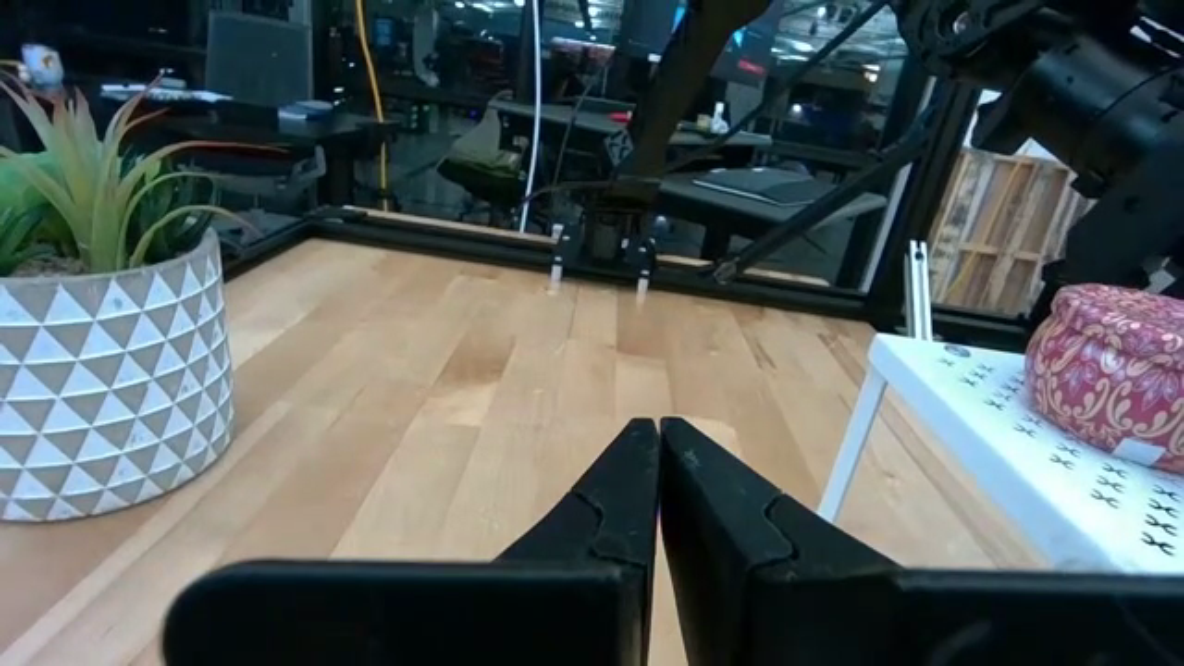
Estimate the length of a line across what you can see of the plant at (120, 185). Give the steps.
True size ≈ 7.8 cm
Opposite edges: (114, 271), (127, 101)
Size in the image = √((127 − 114)² + (271 − 101)²) = 170 px
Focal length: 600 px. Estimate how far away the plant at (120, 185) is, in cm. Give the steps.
Depth = focal length × true size / size in the image = 600 × 7.8 / 170 = 27.5 cm
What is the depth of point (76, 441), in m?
0.28
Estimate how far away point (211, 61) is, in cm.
282.1
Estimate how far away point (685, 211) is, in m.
1.14
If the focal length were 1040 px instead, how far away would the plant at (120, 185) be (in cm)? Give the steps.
Depth = focal length × true size / size in the image = 1040 × 7.8 / 170 = 47.7 cm
